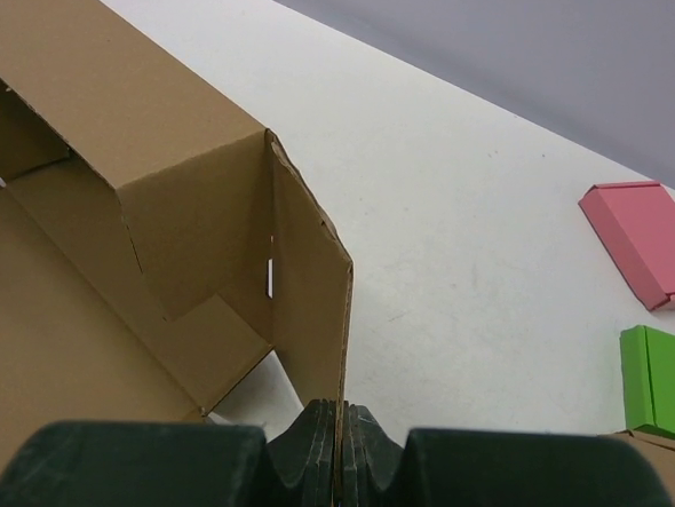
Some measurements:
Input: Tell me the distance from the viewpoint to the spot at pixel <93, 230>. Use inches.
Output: Estimated at 14 in.
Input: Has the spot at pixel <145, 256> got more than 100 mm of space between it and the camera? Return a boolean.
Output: true
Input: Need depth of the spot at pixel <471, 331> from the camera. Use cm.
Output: The depth is 35 cm.
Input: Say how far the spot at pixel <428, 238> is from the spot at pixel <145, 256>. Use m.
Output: Straight line: 0.27 m.
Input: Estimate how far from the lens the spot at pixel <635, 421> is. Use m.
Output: Maybe 0.31 m.
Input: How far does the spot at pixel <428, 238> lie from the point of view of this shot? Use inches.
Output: Its depth is about 15 in.
